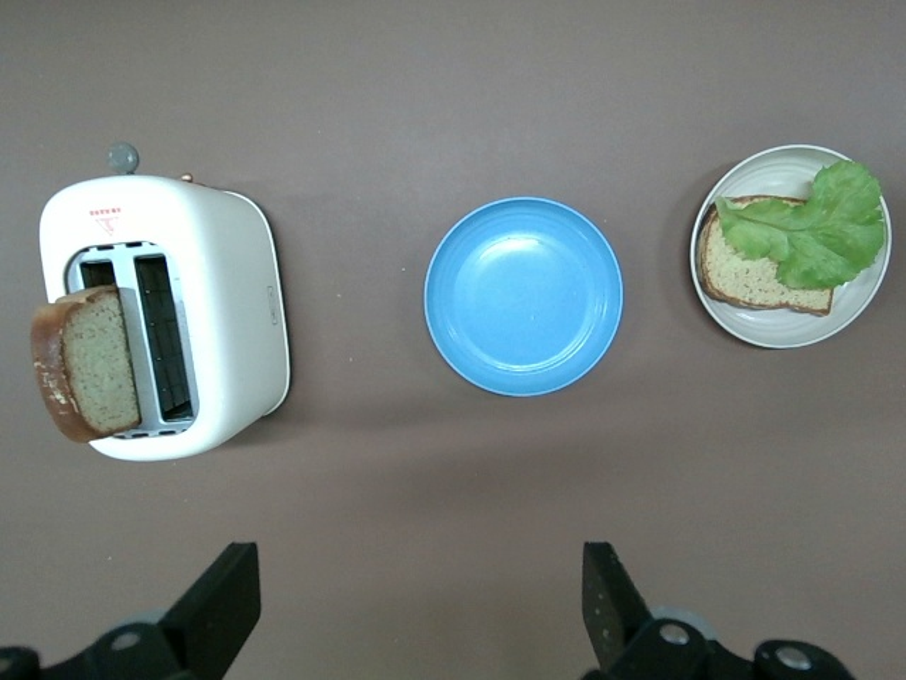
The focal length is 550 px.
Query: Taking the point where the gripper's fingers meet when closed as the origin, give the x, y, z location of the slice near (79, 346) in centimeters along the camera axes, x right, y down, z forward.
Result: (-24.7, -6.2, 20.6)
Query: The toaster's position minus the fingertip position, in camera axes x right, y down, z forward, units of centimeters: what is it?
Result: (-19.3, -13.3, 24.7)
